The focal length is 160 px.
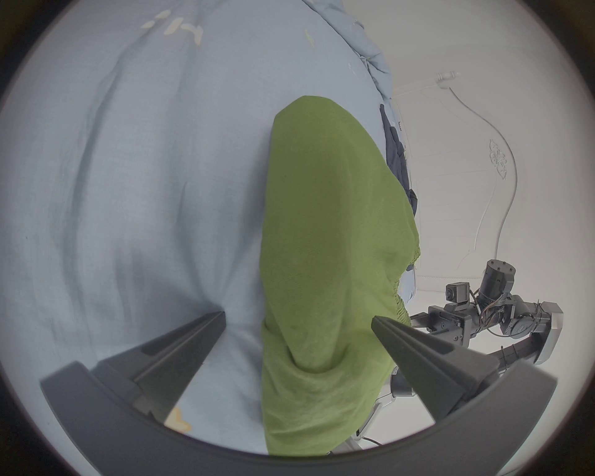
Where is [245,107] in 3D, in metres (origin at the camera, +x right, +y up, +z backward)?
(-0.036, 0.091, -0.088)

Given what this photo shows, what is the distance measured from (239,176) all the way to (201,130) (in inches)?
1.39

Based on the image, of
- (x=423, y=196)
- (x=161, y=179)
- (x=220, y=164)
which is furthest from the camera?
(x=423, y=196)

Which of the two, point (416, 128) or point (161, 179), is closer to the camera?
point (161, 179)

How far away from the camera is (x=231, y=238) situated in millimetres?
86

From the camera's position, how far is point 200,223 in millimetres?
74

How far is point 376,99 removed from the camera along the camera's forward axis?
434 mm

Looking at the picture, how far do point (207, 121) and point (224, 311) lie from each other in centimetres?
11.0

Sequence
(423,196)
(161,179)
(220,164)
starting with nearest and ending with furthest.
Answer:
(161,179)
(220,164)
(423,196)

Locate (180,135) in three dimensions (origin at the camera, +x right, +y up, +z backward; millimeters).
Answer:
(-61, 53, -62)

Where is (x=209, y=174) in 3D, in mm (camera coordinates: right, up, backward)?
(-47, 34, -76)

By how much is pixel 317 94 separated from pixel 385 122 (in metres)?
0.467

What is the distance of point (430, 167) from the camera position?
67.7 cm

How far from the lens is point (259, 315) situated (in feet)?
0.322

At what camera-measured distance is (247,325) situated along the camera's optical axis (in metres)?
0.091

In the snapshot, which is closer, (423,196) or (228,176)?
(228,176)

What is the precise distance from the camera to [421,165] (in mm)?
712

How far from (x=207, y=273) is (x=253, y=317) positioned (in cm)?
4.2

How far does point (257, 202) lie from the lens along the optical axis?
0.099 m

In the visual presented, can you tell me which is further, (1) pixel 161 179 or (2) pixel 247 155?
(2) pixel 247 155

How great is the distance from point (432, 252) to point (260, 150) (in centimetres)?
91.2

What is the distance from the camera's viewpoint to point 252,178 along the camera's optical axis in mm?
96

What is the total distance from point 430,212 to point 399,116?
69.0 cm
